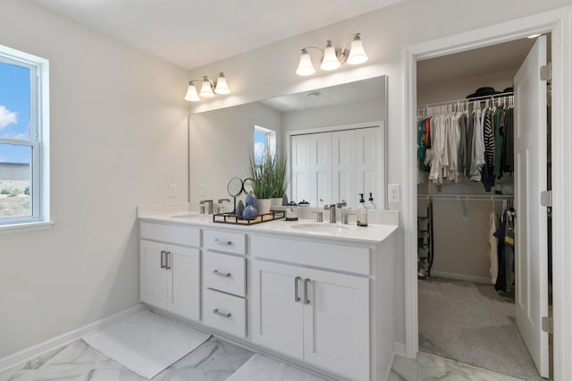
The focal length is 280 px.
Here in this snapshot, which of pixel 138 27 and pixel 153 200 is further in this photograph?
pixel 153 200

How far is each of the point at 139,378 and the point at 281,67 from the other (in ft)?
8.01

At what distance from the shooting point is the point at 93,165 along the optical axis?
2.24 metres

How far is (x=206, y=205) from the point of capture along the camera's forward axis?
287cm

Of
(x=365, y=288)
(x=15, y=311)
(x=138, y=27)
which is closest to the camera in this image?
(x=365, y=288)

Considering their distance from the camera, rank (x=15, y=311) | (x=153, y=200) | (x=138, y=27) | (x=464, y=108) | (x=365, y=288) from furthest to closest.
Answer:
(x=464, y=108)
(x=153, y=200)
(x=138, y=27)
(x=15, y=311)
(x=365, y=288)

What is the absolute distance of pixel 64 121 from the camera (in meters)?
2.08

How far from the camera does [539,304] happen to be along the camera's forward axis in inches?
65.9

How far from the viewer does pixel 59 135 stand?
2.05 m

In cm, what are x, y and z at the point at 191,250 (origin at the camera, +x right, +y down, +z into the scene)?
(-73, 47, 219)

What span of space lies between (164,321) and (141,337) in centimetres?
26

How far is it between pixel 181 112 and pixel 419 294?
3.14 m

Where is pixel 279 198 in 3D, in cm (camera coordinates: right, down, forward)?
(-6, 7, 242)

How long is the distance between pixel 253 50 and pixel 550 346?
3170mm

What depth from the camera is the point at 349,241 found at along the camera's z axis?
1.51 meters

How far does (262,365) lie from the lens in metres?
1.79

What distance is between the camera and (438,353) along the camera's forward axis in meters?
1.91

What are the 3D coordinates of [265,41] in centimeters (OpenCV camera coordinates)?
(-17, -128, 243)

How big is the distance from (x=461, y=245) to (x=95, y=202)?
3883 mm

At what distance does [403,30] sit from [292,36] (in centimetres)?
88

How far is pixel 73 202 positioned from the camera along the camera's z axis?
6.98 ft

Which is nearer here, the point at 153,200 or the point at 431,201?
the point at 153,200

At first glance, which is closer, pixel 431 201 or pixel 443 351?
pixel 443 351
